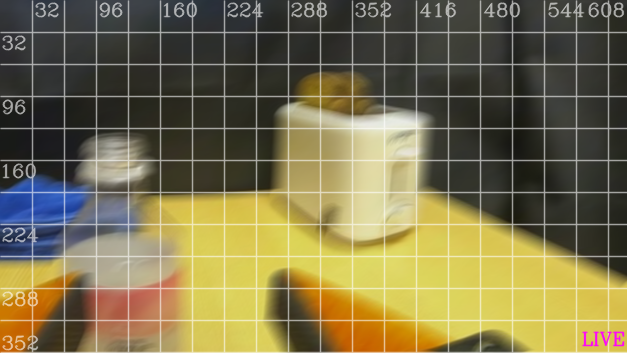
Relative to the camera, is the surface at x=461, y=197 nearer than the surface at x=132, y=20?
No

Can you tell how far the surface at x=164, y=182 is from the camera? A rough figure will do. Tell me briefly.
Depth: 53cm.

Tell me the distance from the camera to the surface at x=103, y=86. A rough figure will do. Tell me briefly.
It's 45cm away.

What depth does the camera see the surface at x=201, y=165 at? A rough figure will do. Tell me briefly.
The depth is 55cm.

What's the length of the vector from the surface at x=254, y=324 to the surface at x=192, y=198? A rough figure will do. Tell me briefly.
Around 31cm, point to point.

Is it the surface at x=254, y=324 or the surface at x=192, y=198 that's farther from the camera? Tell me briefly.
The surface at x=192, y=198.

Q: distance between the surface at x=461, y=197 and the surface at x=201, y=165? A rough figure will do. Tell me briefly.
That's roughly 52cm.

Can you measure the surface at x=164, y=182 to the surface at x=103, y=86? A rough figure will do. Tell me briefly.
It comes to 18cm.

